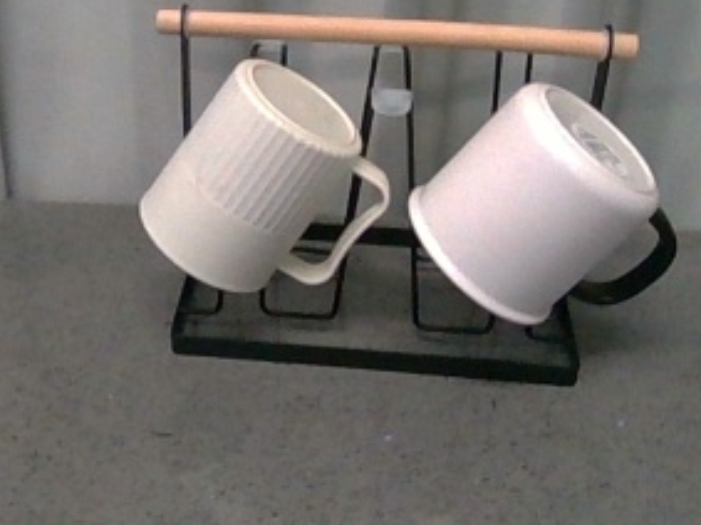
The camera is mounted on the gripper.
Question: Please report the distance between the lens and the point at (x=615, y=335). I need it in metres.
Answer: 0.597 m

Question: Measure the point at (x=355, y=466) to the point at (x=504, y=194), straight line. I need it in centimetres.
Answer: 15.1 cm

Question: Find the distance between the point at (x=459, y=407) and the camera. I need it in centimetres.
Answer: 53.4 cm

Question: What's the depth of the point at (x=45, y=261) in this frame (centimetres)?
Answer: 62.3 cm

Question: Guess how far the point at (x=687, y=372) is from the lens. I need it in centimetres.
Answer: 57.2 cm

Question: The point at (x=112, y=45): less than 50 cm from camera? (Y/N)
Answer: N

